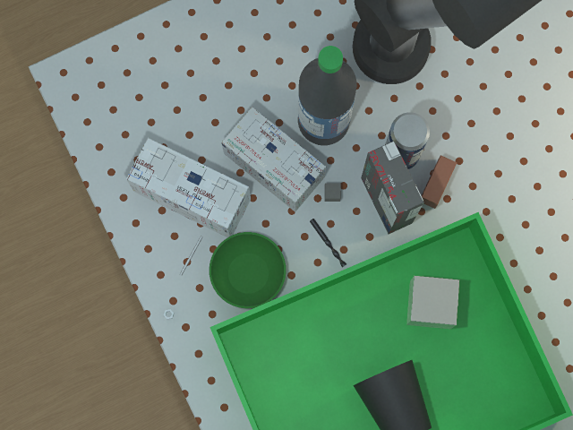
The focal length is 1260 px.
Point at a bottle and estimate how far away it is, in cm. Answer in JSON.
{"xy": [326, 98], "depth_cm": 161.5}
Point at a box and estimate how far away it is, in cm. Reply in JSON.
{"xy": [189, 188], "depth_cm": 171.8}
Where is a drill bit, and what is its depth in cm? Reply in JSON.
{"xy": [327, 241], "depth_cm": 179.1}
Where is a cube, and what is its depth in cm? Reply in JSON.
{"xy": [332, 192], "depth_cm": 178.7}
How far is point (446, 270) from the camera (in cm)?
178.6
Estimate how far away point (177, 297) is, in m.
1.783
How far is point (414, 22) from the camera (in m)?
1.558
